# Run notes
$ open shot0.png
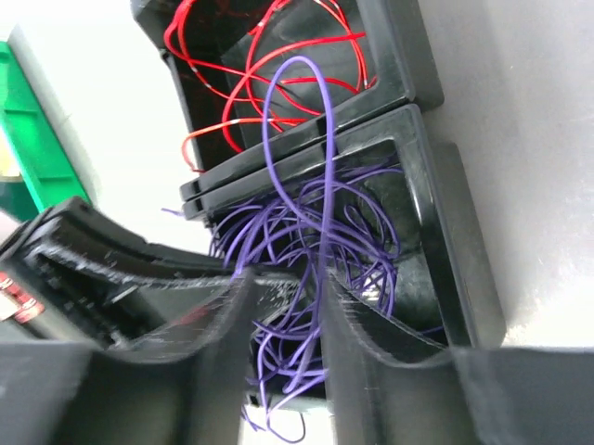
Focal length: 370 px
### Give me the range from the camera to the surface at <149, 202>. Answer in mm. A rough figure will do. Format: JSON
{"result_mm": 381}

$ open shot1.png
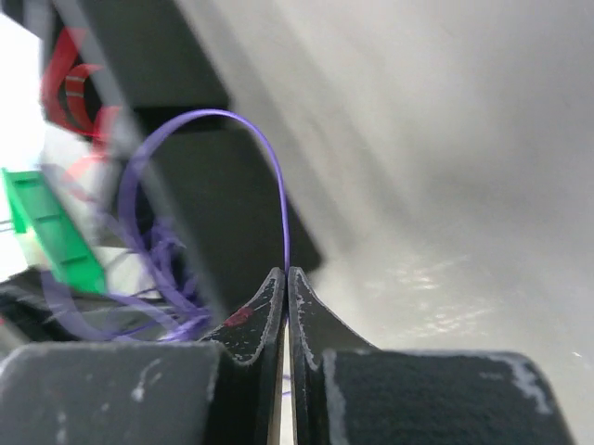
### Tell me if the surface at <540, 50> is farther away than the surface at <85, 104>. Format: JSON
{"result": false}

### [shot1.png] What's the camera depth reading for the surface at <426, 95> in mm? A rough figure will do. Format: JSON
{"result_mm": 151}

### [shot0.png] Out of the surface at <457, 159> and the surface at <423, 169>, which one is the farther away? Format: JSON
{"result": "surface at <457, 159>"}

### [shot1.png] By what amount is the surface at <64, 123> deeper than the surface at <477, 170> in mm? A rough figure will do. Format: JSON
{"result_mm": 162}

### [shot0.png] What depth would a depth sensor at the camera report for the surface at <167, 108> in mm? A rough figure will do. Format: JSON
{"result_mm": 334}

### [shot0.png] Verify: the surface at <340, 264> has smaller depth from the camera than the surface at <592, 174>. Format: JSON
{"result": false}

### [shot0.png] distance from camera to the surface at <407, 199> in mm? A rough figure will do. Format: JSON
{"result_mm": 201}

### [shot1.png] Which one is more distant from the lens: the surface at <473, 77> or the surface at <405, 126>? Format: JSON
{"result": "surface at <405, 126>"}

